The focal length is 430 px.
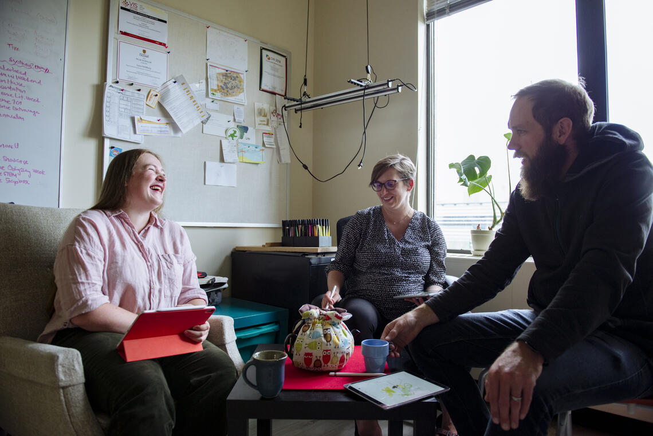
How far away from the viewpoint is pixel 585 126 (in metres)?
1.18

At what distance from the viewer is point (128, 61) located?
83.8 inches

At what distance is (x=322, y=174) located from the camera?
9.96ft

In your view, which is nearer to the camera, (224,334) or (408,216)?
(224,334)

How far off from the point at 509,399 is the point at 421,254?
3.46 feet

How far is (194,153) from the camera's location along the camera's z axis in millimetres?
2387

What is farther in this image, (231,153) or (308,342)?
(231,153)

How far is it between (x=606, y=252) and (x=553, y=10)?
5.76ft

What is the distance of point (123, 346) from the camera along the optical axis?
1155 mm

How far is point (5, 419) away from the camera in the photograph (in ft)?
4.15

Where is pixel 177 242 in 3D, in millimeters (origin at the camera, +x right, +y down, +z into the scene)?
(-548, 89, 1574)

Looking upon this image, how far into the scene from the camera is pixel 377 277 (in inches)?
72.4

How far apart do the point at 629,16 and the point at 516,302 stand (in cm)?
139

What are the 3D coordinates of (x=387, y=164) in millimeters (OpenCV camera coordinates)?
(276, -241, 1932)

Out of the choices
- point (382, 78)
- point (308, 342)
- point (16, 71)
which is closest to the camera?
point (308, 342)

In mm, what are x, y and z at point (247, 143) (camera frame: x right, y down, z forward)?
(-490, -460, 2637)

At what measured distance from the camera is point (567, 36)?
82.7 inches

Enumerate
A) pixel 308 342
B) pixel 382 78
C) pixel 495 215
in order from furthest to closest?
pixel 382 78
pixel 495 215
pixel 308 342

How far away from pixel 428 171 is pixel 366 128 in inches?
19.2

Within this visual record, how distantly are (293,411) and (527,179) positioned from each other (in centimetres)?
89

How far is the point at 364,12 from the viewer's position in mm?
2820

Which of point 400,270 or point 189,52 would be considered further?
point 189,52

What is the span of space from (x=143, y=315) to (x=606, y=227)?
3.70 ft
